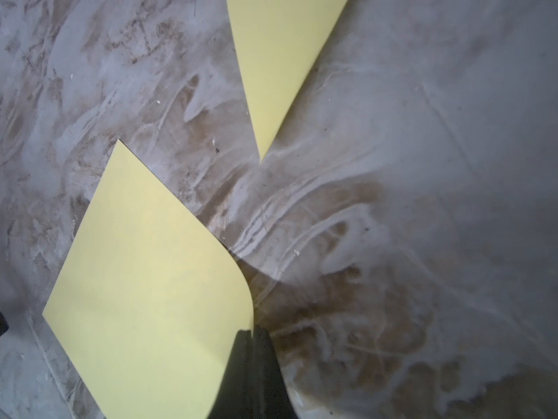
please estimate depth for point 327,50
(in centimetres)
9 cm
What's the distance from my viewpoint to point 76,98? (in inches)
5 in
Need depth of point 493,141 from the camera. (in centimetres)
8 cm
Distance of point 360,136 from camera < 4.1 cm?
nope
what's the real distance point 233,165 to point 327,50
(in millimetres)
57 mm
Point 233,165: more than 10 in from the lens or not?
nope
